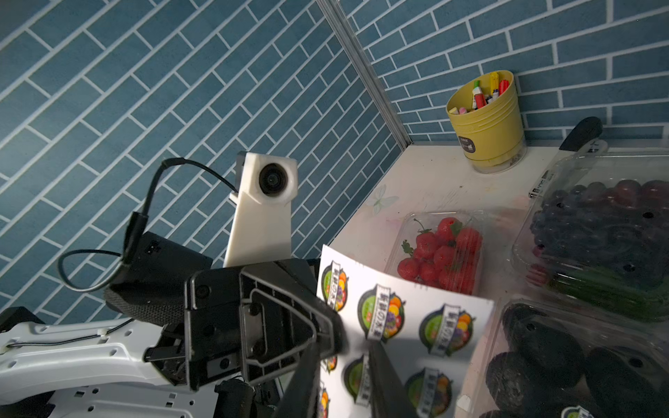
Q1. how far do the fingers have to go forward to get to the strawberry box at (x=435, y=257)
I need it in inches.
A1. 10.9

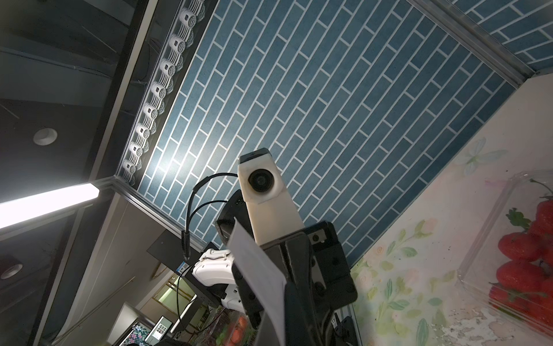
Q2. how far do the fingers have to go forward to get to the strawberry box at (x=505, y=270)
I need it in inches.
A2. 4.7

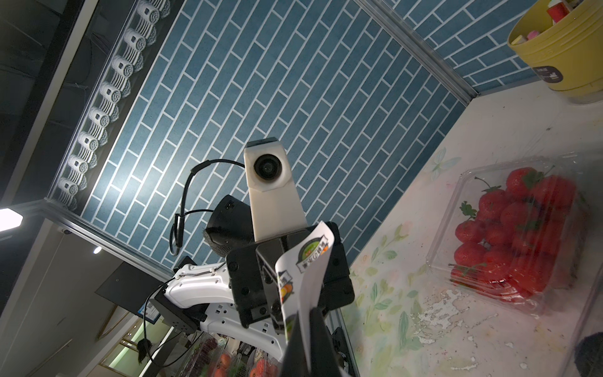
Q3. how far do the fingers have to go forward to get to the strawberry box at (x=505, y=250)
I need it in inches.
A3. 6.7

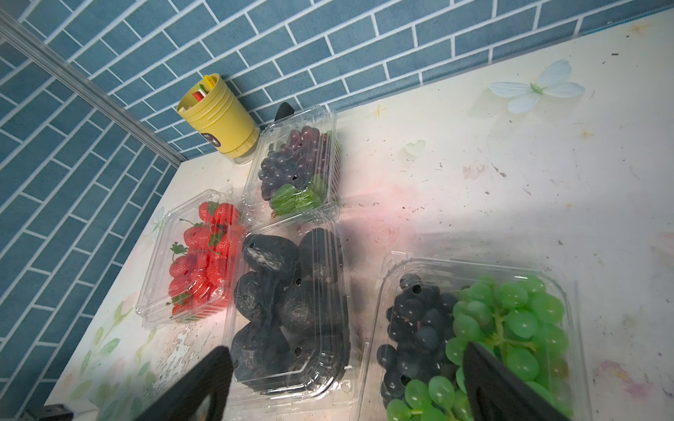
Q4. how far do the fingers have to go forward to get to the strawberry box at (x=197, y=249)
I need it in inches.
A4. 10.7

